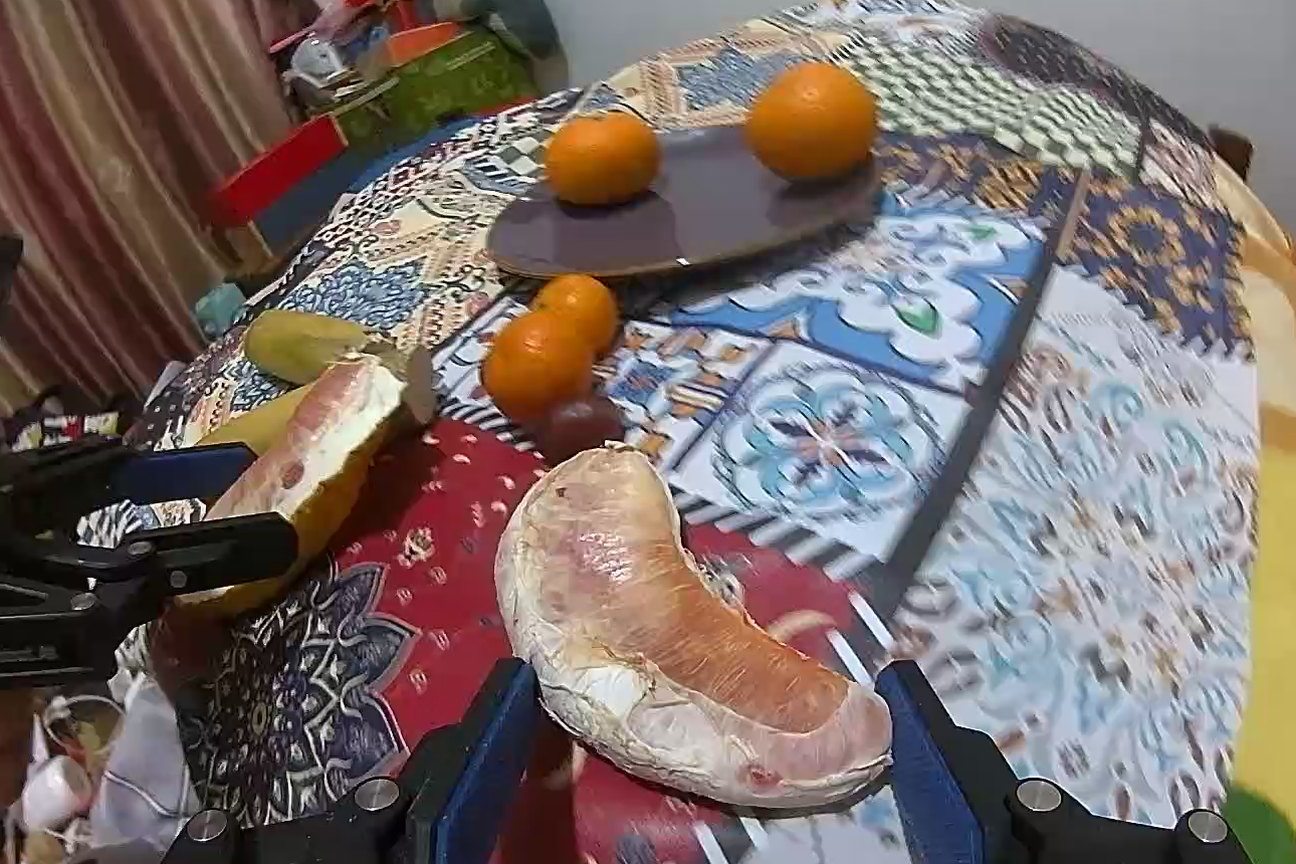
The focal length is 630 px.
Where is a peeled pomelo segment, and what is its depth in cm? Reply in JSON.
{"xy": [650, 668], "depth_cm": 11.4}
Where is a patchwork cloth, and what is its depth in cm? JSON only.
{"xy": [1080, 577], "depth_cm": 13.5}
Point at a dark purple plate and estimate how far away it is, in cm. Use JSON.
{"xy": [711, 205], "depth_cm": 28.2}
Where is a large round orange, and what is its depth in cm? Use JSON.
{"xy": [812, 124], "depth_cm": 23.7}
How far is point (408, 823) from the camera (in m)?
0.069
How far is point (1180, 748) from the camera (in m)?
0.108
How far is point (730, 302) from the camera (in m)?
0.221
